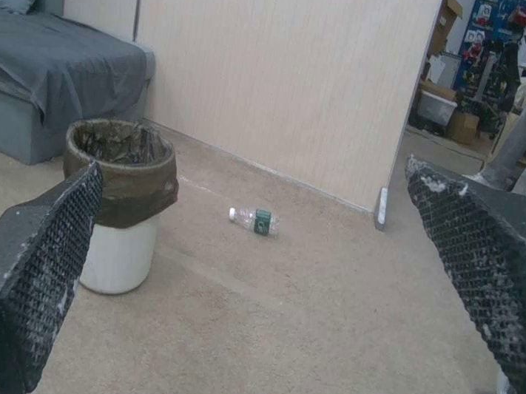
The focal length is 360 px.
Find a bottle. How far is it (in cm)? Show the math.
Location: (258, 220)
Edges: (231, 220), (278, 223)
Apparent span = sqrt((278 - 231)^2 + (223 - 220)^2) = 47 px
Real span ≈ 16.6 cm
Depth = focal length * real span / apparent span = 360 * 16.6 / 47 = 127.1 cm
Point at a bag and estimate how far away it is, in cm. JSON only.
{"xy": [128, 139], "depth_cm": 98.3}
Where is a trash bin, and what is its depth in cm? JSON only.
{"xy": [145, 193], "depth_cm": 81.3}
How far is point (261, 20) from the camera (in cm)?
167.5
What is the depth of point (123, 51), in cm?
164.7
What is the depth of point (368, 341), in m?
0.954
